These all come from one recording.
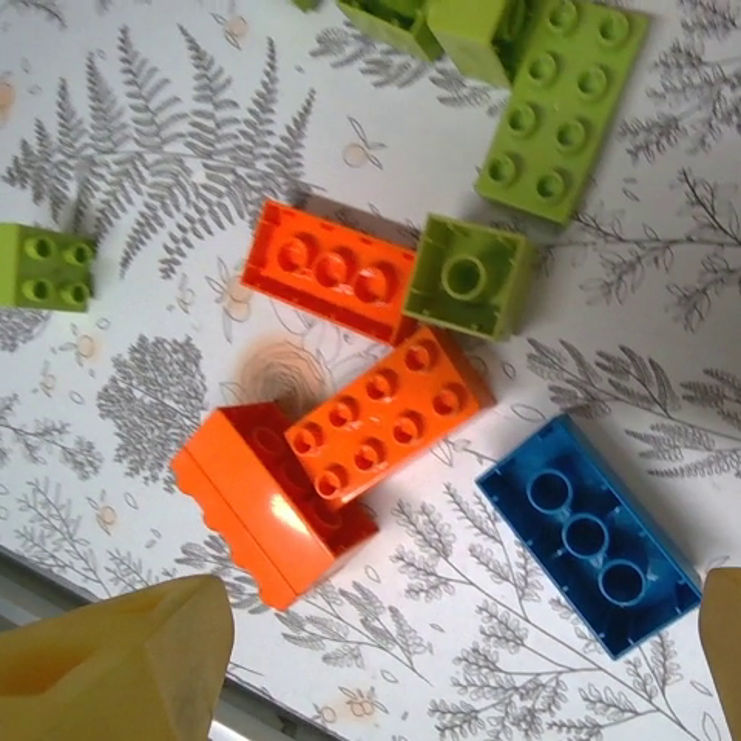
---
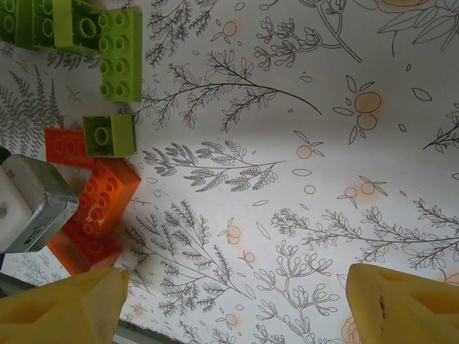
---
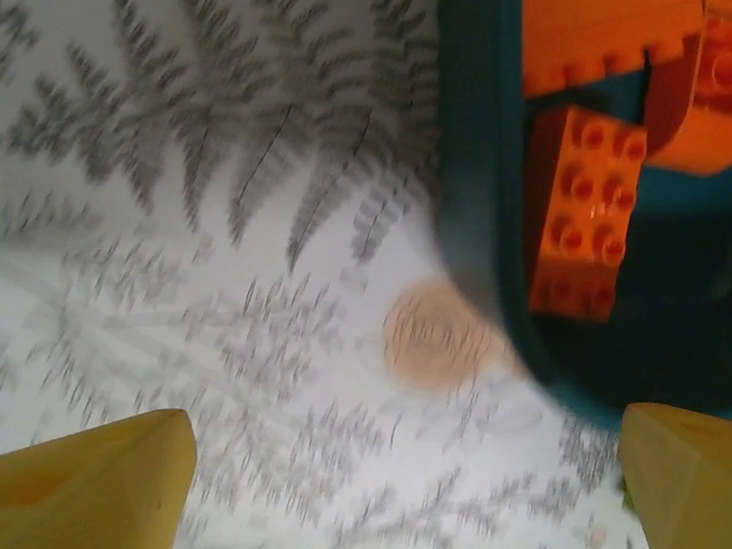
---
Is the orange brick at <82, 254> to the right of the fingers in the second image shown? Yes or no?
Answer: no
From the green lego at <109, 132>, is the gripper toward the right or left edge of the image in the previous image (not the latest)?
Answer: right
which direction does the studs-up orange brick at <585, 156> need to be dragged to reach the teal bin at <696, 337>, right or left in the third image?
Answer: right
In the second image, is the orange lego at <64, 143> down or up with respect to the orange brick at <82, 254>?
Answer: up
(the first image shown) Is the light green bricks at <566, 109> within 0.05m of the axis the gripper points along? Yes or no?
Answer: no
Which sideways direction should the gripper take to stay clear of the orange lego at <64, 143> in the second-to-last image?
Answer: right
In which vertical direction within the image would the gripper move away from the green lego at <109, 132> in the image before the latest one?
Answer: down
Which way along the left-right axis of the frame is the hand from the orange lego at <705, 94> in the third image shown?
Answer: left
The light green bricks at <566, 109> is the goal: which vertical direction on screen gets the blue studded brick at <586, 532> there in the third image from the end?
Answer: up
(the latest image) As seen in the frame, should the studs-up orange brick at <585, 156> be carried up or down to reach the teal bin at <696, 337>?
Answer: down
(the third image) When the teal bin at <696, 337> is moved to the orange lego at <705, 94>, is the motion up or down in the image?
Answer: up
